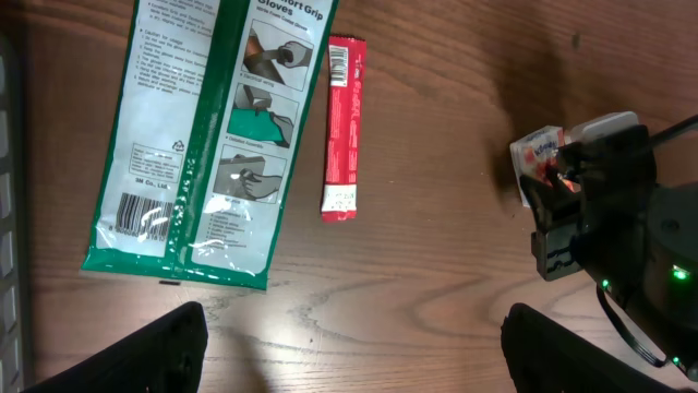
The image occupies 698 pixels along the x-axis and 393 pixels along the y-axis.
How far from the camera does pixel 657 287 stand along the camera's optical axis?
0.19 metres

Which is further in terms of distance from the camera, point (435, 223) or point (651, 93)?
point (651, 93)

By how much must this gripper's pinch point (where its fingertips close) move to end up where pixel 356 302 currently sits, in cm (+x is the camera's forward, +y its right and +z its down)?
(25.8, 0.5, 7.2)

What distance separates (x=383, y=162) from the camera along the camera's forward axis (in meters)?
0.33

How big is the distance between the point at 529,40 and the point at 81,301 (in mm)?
465

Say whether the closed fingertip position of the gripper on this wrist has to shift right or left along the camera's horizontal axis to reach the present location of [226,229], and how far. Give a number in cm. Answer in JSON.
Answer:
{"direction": "left", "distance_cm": 10.0}

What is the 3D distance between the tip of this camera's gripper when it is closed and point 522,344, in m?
0.04

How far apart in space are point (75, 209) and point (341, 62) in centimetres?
23.5

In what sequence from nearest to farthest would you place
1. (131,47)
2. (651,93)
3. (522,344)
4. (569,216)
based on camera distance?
1. (522,344)
2. (131,47)
3. (569,216)
4. (651,93)

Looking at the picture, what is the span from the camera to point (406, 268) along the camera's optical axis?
0.36 meters

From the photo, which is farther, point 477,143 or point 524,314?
point 477,143

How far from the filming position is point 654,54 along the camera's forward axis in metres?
0.40

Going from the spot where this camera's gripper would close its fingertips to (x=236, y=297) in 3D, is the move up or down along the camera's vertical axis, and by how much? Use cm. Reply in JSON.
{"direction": "down", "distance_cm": 5.6}

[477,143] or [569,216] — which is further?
[477,143]

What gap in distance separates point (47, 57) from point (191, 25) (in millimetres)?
99

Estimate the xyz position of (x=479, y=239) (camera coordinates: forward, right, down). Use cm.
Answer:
(38.2, 13.7, 4.6)

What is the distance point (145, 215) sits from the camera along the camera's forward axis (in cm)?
26.5

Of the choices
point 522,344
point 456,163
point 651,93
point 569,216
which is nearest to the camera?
point 522,344

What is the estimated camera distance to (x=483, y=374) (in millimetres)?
427

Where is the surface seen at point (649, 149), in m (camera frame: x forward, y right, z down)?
(0.243, 0.207, -0.034)

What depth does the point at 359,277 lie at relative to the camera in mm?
348

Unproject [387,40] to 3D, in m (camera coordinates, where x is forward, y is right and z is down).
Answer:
(0.308, 0.031, -0.136)

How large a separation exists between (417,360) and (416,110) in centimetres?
26.9

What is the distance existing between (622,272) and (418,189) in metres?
0.17

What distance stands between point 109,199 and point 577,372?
11.60 inches

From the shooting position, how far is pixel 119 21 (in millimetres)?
248

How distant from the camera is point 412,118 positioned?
0.33m
